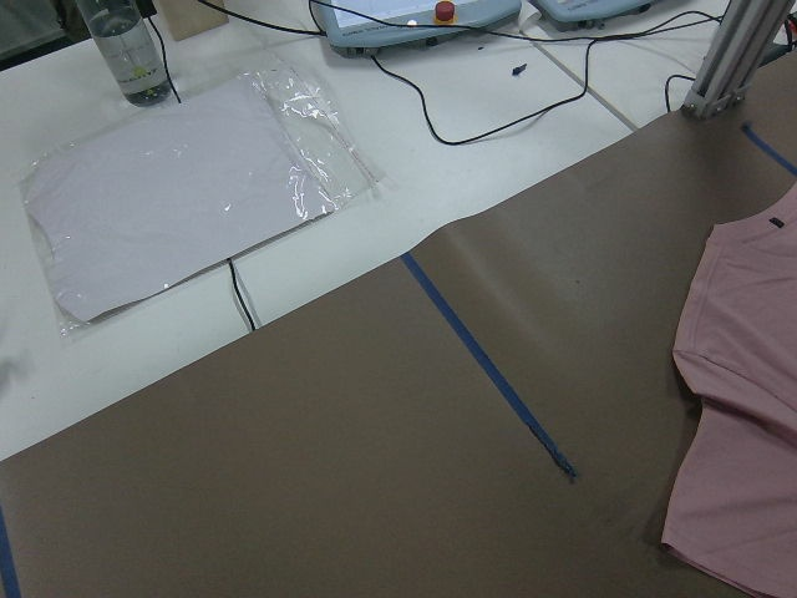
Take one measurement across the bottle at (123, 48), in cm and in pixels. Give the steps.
True size ≈ 6.8 cm
Edge pixels: (103, 58), (149, 36)
Apparent size = √((149 − 103)² + (58 − 36)²) = 51 px
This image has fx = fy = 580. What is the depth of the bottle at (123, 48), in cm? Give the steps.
Depth = focal length × true size / apparent size = 580 × 6.8 / 51 = 77.3 cm
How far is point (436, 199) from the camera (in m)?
0.73
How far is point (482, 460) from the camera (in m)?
0.46
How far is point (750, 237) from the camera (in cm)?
55.8
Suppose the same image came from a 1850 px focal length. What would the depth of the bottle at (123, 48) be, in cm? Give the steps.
Depth = focal length × true size / apparent size = 1850 × 6.8 / 51 = 246.7 cm
